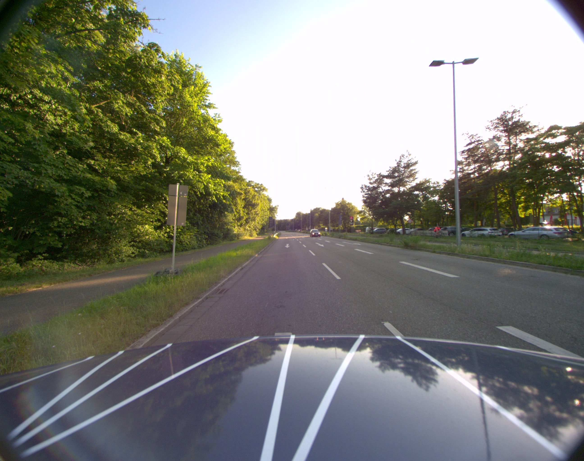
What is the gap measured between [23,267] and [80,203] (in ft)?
9.13

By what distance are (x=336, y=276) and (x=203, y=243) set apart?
13.8 metres

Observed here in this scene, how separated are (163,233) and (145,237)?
1901 mm

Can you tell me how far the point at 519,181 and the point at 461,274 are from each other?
38299 millimetres

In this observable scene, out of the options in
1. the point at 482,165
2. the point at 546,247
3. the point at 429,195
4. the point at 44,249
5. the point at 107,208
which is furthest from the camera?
the point at 429,195

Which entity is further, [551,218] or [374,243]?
[551,218]

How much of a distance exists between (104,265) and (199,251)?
6.24m

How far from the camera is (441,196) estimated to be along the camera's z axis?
47952 millimetres

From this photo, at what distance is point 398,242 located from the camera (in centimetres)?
1589

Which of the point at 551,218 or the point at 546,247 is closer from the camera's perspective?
the point at 546,247

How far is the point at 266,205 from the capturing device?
6304 centimetres

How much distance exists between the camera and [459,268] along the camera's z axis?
310 inches

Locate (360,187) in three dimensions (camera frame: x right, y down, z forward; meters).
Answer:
(12.63, -8.43, 38.55)

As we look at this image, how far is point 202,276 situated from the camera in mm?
6953

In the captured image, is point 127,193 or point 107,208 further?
point 127,193

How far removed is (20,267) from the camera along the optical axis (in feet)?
23.6

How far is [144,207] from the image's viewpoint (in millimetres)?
10817

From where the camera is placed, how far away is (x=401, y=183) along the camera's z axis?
1388 inches

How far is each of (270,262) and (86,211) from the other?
7.89 meters

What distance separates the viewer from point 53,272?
7.25 metres

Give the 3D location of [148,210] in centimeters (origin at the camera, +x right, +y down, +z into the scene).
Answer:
(-828, -127, 1172)

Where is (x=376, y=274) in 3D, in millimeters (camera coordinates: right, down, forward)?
(2941, 1487, 7228)

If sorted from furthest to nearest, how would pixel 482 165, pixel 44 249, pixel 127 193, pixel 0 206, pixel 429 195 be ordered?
pixel 429 195 > pixel 482 165 > pixel 127 193 > pixel 44 249 > pixel 0 206
